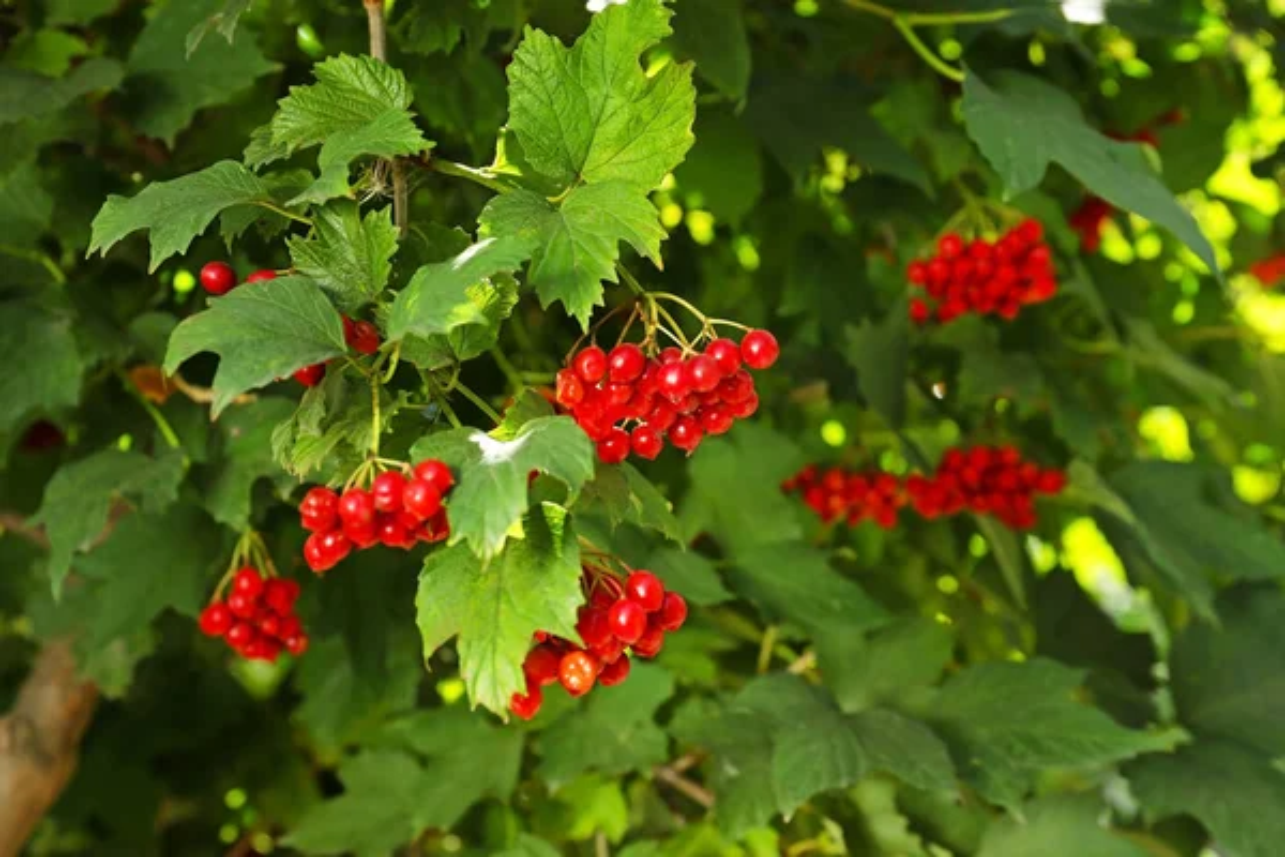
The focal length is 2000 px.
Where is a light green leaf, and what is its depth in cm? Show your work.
Pixel: (1071, 144)
Edge pixels: (964, 88), (1217, 262)
Apparent size = sqrt((1217 - 964)^2 + (262 - 88)^2) = 307 px
Actual size ≈ 10.2 cm
Distance from the camera = focal length * actual size / apparent size = 2000 * 10.2 / 307 = 66.4 cm
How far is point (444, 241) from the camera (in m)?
0.545
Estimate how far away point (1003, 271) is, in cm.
80.0
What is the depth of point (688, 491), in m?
0.796
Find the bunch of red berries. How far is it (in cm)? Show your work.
Pixel: (662, 393)
Edge pixels: (564, 408), (776, 358)
Apparent size = sqrt((776 - 564)^2 + (408 - 358)^2) = 218 px
Actual size ≈ 5.7 cm
Distance from the camera = focal length * actual size / apparent size = 2000 * 5.7 / 218 = 52.3 cm
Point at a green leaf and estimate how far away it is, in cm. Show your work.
Pixel: (1031, 733)
Edge pixels: (924, 716), (1174, 742)
Apparent size = sqrt((1174 - 924)^2 + (742 - 716)^2) = 251 px
Actual size ≈ 9.1 cm
Distance from the camera = focal length * actual size / apparent size = 2000 * 9.1 / 251 = 72.5 cm
